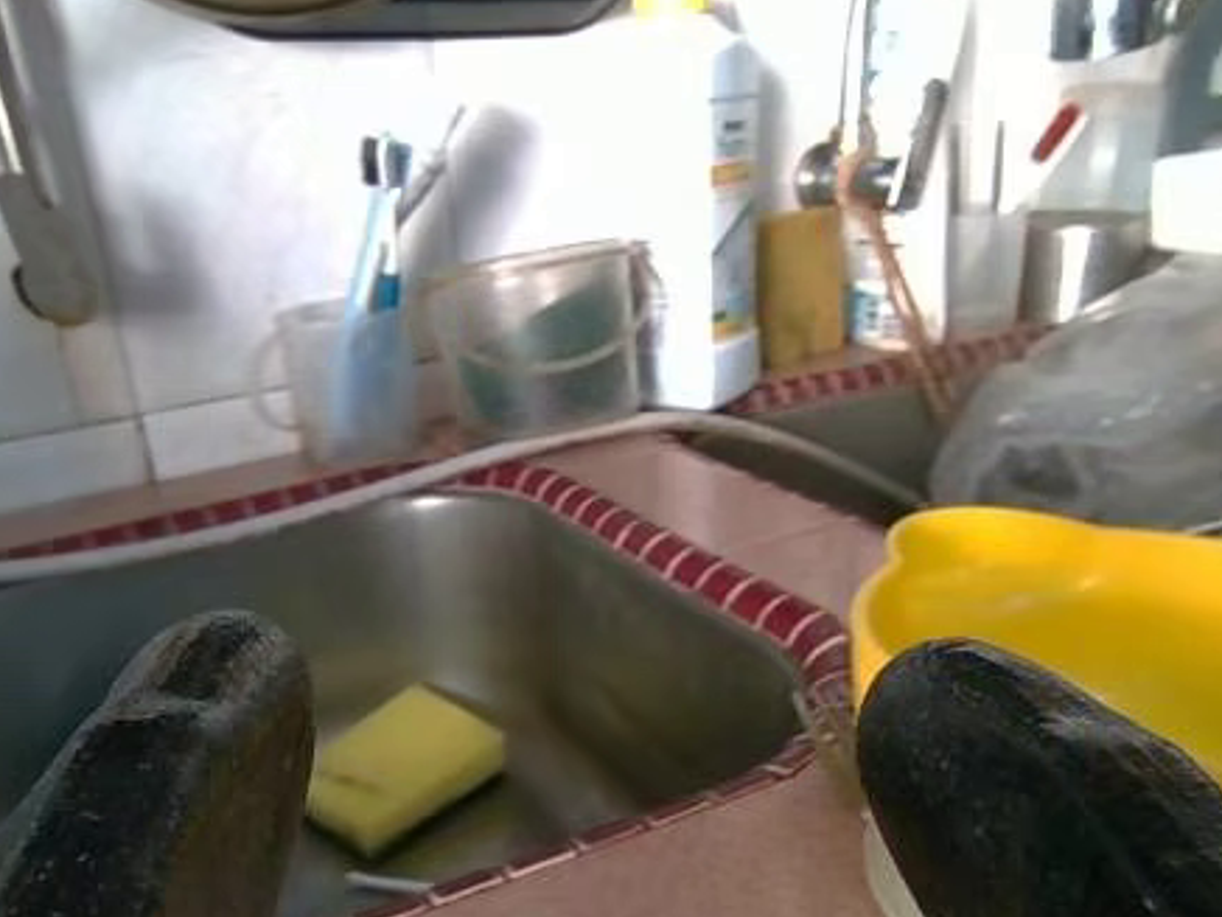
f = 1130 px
Question: Quick one: depth of the yellow sponge at (410, 758)?
Answer: About 55.2 cm.

Question: Could you tell me how long the yellow sponge at (410, 758) is in the real world?
Answer: About 9.4 cm.

